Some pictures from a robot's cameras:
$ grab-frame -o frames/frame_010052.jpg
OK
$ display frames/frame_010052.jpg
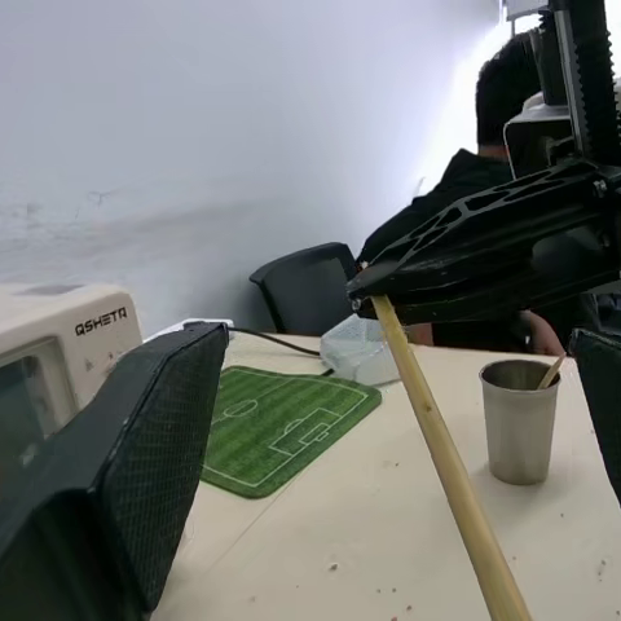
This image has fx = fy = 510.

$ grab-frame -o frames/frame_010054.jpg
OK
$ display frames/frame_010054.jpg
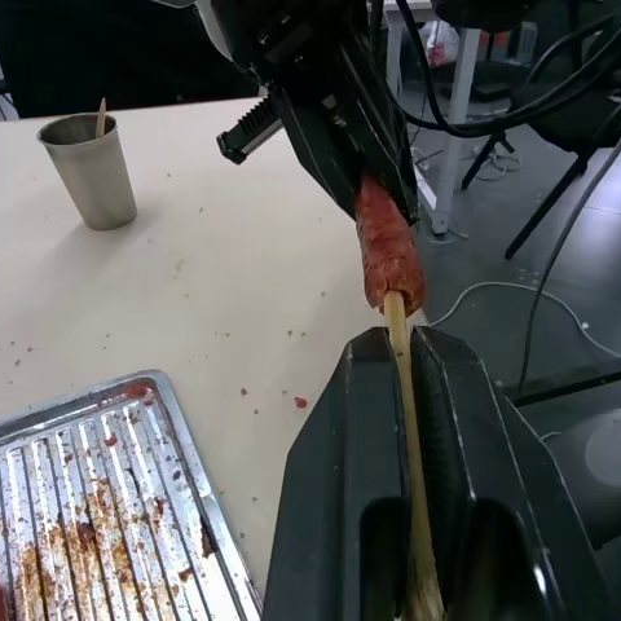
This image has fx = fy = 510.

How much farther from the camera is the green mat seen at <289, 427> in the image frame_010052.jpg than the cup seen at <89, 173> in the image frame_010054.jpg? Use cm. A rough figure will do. 9 centimeters
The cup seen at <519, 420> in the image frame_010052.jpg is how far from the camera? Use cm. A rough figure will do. about 38 centimeters
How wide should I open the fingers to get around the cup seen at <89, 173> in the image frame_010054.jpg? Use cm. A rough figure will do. about 5 centimeters
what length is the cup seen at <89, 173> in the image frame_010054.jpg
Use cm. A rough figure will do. about 10 centimeters
